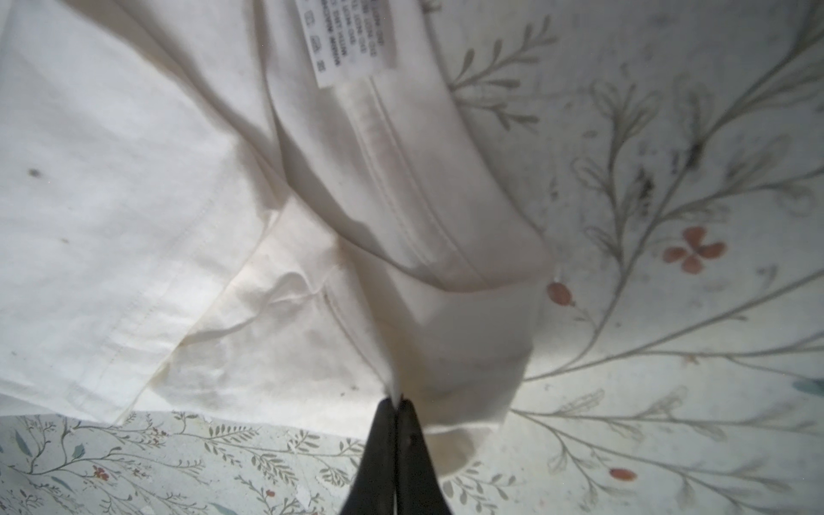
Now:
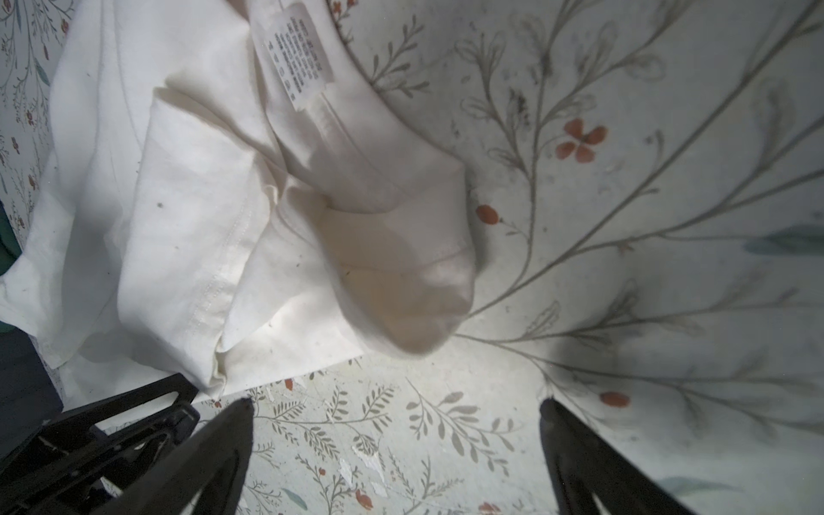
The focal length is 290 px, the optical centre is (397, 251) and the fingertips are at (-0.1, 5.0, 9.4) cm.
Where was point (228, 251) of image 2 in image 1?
[171, 267]
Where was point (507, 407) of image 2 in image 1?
[514, 466]
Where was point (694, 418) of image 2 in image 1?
[684, 496]
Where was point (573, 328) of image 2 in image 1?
[609, 415]
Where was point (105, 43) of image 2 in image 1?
out of view
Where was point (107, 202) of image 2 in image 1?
out of view
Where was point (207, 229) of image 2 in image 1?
[129, 226]
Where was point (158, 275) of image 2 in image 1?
[25, 276]
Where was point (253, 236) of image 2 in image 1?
[222, 257]
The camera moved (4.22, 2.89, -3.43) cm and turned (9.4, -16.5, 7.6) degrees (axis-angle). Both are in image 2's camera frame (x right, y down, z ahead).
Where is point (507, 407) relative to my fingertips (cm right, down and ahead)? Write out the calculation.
Same point in image 1: (514, 466)
Lens distortion: small
Without the rotation = (514, 466) rotated by (-9.4, 16.5, -7.6) degrees = (708, 583)
Parallax in x = 708 - 507 = 201 px
Pixels from centre = 708 - 397 = 311 px
Depth = (focal length * move right - pixels from centre * move ahead) / parallax = (290 * 4.22 - 311 * (-3.43)) / 201 = (1223.8 - (-1066.73)) / 201 = 2290.53 / 201 = 11.4 cm
Right of the camera ~ 4.4 cm
Down from the camera ~ 5.8 cm
Offset = (right, down, depth) - fingertips = (4.4, 5.8, 11.4) - (-0.1, 5.0, 9.4) = (4.5, 0.8, 2.0) cm
If I closed now, would that point be between the fingertips? maybe
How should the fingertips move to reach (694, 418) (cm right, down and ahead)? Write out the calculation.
Same point in image 1: (684, 496)
Lens distortion: small
Without the rotation = (684, 496) rotated by (-9.4, 16.5, -7.6) degrees = (1127, 701)
Parallax in x = 1127 - 694 = 433 px
Pixels from centre = 1127 - 397 = 730 px
Depth = (focal length * move right - pixels from centre * move ahead) / parallax = (290 * 4.22 - 730 * (-3.43)) / 433 = (1223.8 - (-2503.9)) / 433 = 3727.7 / 433 = 8.6 cm
Right of the camera ~ 8.8 cm
Down from the camera ~ 4.7 cm
Offset = (right, down, depth) - fingertips = (8.8, 4.7, 8.6) - (-0.1, 5.0, 9.4) = (8.9, -0.3, -0.8) cm
If I closed now, would that point be between the fingertips? no
